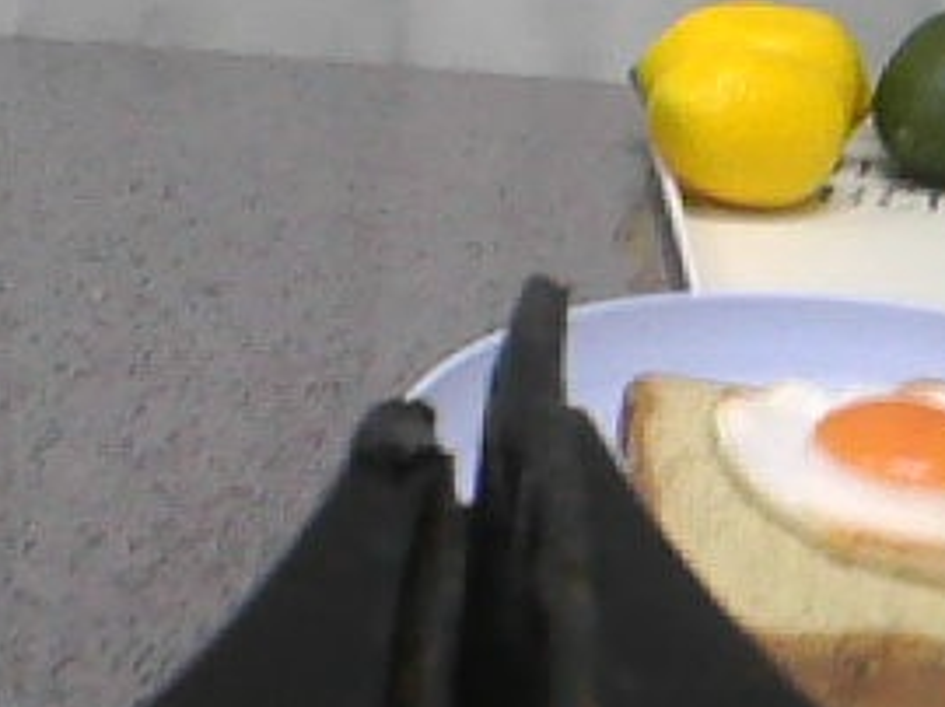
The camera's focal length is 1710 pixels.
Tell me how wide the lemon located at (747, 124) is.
0.07 m
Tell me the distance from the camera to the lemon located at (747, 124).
0.59 m
